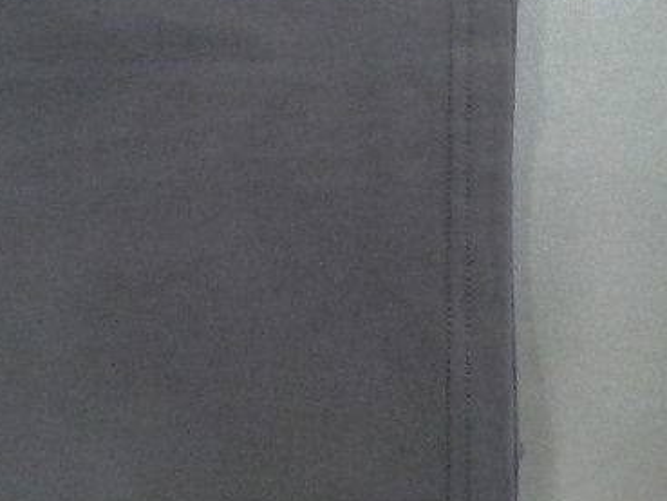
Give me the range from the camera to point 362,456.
roughly 0.275 meters
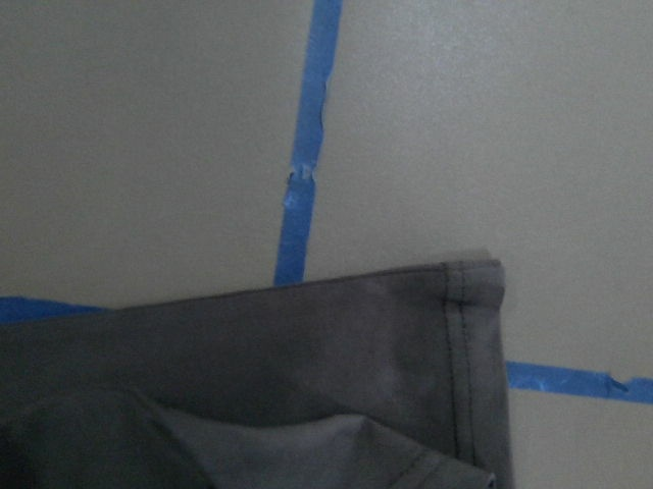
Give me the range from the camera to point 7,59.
roughly 0.154 meters
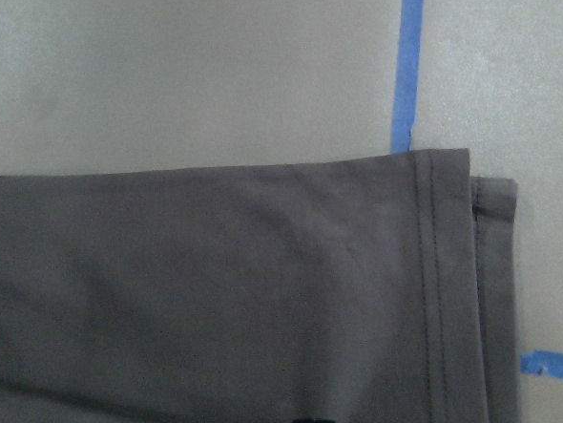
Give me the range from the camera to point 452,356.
roughly 0.179 meters
